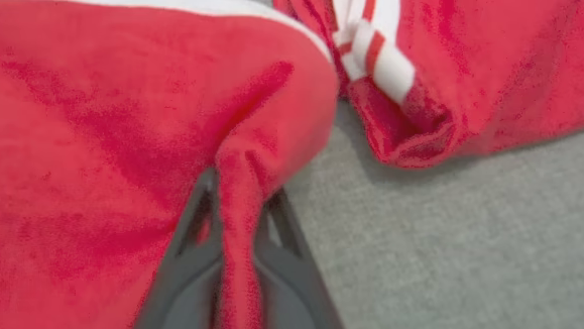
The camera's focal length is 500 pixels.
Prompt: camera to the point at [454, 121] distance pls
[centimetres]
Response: 12.7 cm

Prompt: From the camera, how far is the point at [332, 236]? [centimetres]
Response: 12.8 cm

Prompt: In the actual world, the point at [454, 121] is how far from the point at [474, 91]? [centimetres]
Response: 1.5 cm

